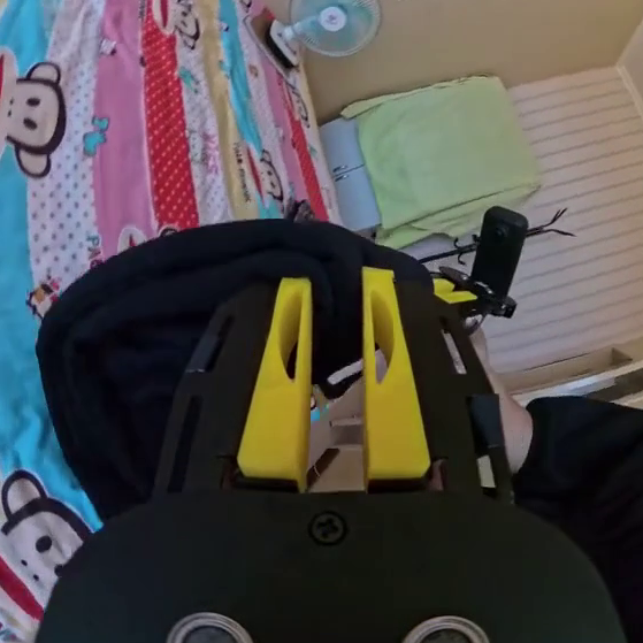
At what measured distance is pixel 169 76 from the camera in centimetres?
43.1

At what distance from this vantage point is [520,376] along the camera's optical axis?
1.737 meters

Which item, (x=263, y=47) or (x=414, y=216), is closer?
(x=263, y=47)

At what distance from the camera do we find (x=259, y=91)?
2.312 feet

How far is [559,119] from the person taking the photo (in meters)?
1.343

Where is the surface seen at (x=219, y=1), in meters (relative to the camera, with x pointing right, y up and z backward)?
(-0.297, 0.824, -0.564)

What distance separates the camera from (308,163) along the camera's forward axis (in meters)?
0.878

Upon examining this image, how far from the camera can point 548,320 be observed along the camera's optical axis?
1.633m

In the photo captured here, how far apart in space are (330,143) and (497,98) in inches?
38.11

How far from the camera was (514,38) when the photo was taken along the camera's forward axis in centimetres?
100.7

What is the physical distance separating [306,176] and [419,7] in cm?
91.8

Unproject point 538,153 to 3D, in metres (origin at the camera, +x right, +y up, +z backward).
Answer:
(1.252, 0.934, -1.434)

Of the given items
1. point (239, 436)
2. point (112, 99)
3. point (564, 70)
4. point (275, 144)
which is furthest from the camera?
point (564, 70)

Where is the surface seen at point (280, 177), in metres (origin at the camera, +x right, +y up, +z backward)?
(-0.105, 0.345, -0.734)

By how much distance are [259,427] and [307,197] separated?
2.746 feet

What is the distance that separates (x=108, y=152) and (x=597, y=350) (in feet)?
7.683

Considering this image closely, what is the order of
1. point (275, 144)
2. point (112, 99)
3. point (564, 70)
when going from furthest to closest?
point (564, 70), point (275, 144), point (112, 99)

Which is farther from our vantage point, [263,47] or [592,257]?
[592,257]

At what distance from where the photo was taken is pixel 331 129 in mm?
1577

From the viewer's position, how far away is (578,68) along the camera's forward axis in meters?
1.175

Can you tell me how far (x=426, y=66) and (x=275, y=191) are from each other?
1255mm

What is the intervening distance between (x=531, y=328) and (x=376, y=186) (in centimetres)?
122.8

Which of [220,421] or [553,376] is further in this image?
[553,376]
